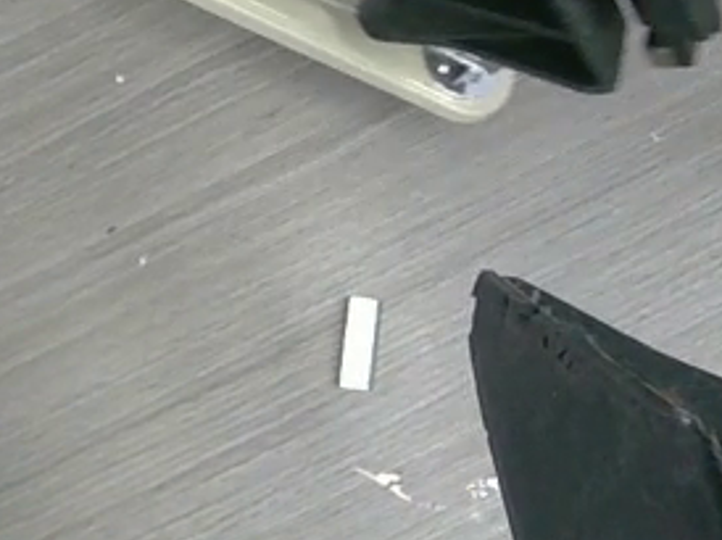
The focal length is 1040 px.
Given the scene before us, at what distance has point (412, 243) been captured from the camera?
0.410m

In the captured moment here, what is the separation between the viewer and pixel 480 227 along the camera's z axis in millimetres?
413

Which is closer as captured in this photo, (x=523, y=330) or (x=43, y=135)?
(x=523, y=330)

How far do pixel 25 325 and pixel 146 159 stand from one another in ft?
0.267

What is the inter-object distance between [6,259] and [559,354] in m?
0.320

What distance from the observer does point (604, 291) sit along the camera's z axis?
417mm

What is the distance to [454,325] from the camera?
16.24 inches

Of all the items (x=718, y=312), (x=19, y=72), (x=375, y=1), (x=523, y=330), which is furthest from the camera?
(x=718, y=312)

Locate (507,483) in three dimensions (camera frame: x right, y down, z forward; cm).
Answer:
(1.8, 2.7, 14.2)

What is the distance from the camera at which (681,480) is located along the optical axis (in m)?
0.095

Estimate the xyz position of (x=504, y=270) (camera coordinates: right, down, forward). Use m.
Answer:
(0.054, -0.001, 0.414)

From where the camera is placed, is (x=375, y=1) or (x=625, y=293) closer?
(x=375, y=1)

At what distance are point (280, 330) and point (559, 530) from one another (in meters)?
0.289

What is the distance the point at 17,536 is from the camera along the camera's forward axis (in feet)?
1.313

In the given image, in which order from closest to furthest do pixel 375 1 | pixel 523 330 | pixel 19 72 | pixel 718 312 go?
pixel 523 330, pixel 375 1, pixel 19 72, pixel 718 312

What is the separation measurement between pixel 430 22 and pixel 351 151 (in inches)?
4.85

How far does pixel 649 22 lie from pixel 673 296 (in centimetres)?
19.6

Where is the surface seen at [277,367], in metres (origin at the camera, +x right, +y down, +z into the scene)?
(-0.033, 0.037, 0.407)

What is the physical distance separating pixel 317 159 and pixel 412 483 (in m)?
0.129

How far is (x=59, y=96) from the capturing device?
39.7 centimetres

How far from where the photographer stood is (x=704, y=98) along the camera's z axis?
0.419 metres

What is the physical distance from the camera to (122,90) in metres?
0.399
